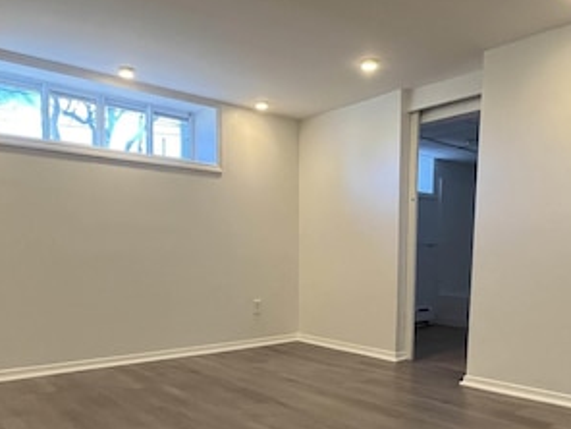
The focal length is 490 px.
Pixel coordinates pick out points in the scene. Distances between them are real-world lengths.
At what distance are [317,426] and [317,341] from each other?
2451 millimetres

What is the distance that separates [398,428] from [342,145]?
297 centimetres

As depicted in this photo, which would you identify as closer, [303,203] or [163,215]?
[163,215]

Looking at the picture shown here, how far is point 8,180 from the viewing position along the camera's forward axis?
363 cm

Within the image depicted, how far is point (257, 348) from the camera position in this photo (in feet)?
15.4

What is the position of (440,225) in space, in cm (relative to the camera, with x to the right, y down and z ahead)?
(212, 20, 672)

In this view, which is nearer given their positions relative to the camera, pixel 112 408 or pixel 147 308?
pixel 112 408

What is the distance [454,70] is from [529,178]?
1122 millimetres

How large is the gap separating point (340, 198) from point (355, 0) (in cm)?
219

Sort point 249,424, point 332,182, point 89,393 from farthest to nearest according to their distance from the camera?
point 332,182, point 89,393, point 249,424

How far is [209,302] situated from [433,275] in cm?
334

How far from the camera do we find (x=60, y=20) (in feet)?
10.4

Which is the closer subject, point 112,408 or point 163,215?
point 112,408

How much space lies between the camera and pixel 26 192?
12.1 ft

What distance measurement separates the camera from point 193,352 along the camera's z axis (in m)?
4.39

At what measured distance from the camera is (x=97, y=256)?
13.0 feet

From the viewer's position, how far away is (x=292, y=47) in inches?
138

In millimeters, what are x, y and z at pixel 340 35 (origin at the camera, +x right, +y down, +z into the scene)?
(351, -1072, 3322)

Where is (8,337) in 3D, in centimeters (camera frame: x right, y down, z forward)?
(-198, 90, 349)

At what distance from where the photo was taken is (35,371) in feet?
11.7

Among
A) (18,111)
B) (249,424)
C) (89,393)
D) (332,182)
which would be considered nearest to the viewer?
(249,424)

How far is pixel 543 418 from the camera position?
2.63 m

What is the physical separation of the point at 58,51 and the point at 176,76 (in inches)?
32.8
